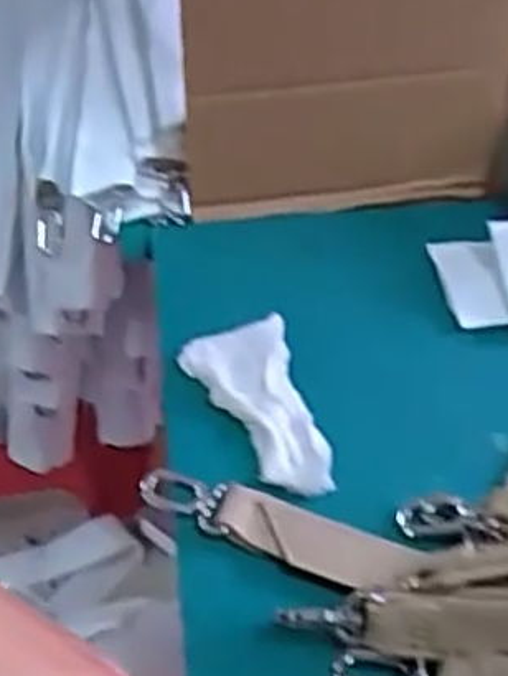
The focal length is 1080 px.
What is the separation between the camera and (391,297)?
1.816ft

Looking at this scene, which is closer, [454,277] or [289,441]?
[289,441]

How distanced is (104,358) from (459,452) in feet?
1.477

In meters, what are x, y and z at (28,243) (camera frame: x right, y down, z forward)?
(-0.150, -0.063, 0.713)

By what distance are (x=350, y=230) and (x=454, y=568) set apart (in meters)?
0.239

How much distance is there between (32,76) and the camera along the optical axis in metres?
0.744

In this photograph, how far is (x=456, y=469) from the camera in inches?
21.02

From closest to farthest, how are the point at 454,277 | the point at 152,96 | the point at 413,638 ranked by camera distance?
the point at 413,638, the point at 454,277, the point at 152,96

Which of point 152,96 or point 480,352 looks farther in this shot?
point 152,96

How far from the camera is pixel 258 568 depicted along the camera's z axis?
0.436 metres

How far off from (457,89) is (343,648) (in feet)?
0.968

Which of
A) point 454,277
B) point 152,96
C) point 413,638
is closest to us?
point 413,638

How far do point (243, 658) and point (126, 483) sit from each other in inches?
33.35

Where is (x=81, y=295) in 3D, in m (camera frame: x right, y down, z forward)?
(-0.113, -0.027, 0.700)

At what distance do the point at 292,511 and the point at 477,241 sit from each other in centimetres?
19.7

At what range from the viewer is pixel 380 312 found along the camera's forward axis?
21.67 inches

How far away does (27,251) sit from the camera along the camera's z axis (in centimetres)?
71.6

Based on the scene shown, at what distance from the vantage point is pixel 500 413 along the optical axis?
517mm

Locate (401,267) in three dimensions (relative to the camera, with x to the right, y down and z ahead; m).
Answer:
(0.076, -0.036, 0.560)

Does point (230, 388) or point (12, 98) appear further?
point (12, 98)

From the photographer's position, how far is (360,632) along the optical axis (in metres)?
0.399

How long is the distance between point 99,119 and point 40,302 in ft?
0.539

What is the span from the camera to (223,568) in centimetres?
43.8
